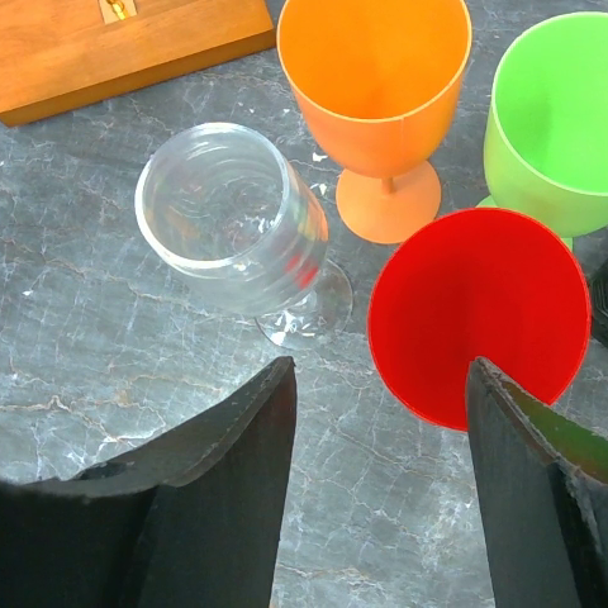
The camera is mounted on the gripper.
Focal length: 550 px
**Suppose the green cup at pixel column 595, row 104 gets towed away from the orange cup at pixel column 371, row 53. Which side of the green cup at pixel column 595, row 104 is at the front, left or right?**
right

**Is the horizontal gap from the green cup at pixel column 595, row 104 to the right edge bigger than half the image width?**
no

